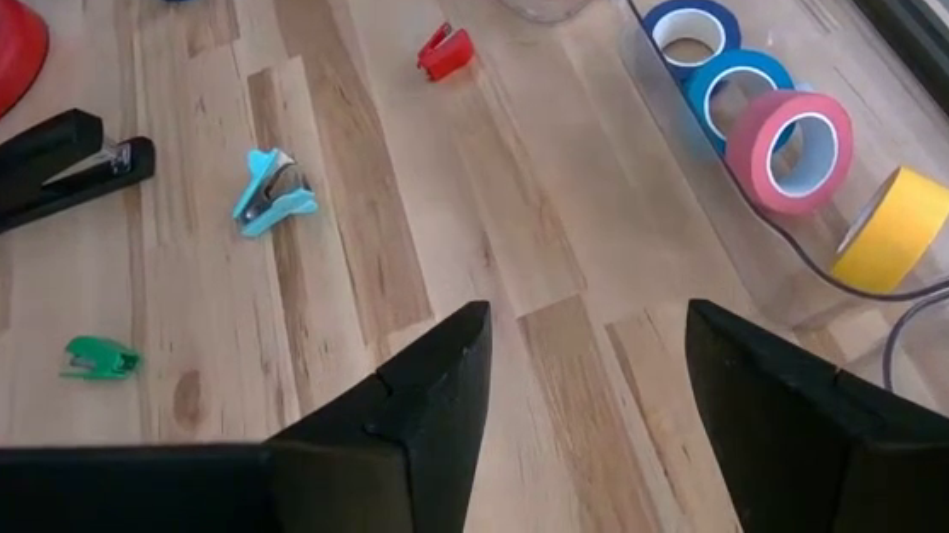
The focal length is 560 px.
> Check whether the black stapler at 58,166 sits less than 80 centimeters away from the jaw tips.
yep
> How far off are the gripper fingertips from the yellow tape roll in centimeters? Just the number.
19.5
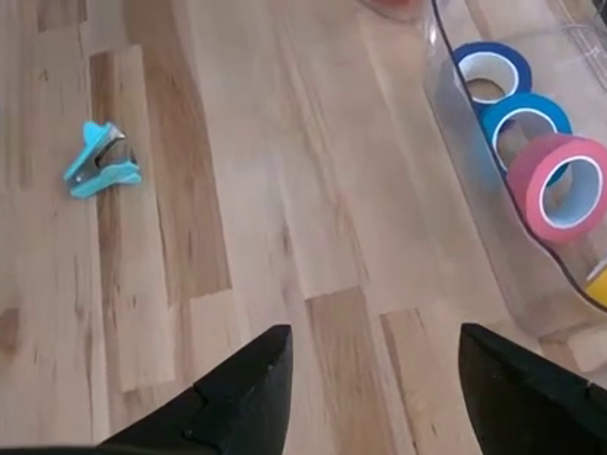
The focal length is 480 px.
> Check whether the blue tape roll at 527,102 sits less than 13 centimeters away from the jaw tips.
nope
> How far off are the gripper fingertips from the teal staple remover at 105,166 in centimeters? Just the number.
30.3
